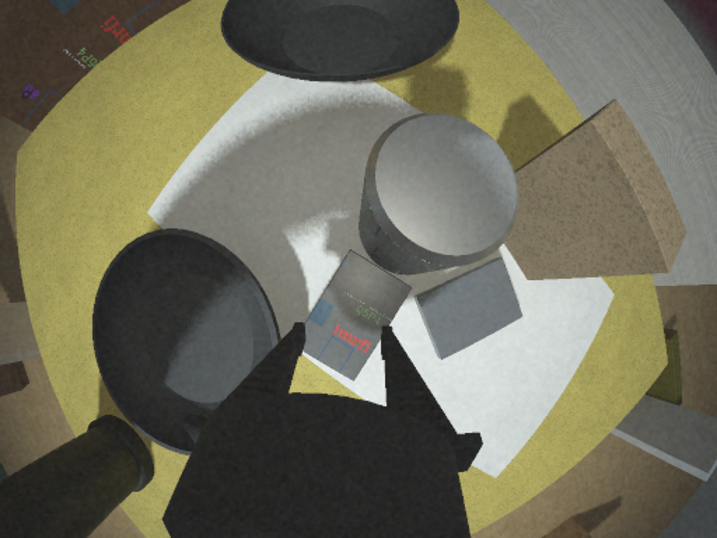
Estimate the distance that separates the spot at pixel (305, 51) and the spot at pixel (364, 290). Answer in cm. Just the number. 23.4
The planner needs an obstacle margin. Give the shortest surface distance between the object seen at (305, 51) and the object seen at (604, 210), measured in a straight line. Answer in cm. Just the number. 10.5
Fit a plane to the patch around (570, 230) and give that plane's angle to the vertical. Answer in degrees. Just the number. 0
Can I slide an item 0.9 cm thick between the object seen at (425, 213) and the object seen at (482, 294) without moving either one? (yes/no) yes
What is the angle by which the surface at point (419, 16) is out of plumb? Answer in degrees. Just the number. 45
